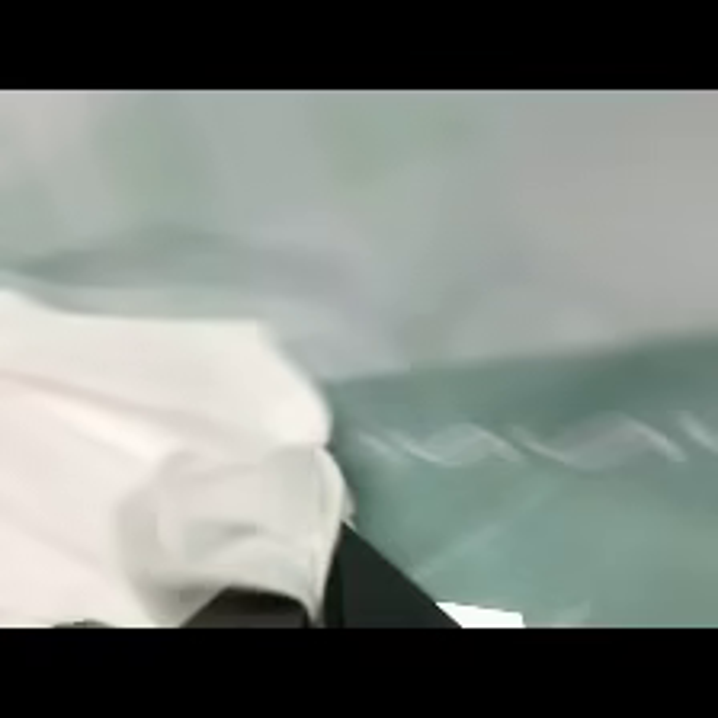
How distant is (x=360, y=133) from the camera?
7.25 inches

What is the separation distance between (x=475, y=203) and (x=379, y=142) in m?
0.031

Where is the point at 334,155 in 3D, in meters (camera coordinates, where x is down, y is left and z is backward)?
(-0.063, -0.006, -0.191)

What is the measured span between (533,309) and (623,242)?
0.026m

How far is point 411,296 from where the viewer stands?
0.191 m

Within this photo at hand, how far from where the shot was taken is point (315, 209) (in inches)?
7.97

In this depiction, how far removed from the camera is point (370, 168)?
0.186m

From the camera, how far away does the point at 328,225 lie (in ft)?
0.660

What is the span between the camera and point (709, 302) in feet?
0.473

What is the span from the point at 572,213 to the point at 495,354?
0.131 ft

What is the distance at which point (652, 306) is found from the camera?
0.151 m

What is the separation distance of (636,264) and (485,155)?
0.040 meters

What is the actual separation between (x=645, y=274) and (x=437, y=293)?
5.1 centimetres

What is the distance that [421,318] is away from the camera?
0.630 feet

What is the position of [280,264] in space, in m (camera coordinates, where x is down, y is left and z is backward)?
(-0.040, 0.009, -0.218)

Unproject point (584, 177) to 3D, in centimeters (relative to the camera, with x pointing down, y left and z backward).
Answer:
(-4.5, -5.6, -15.1)

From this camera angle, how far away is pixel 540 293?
16.7 cm
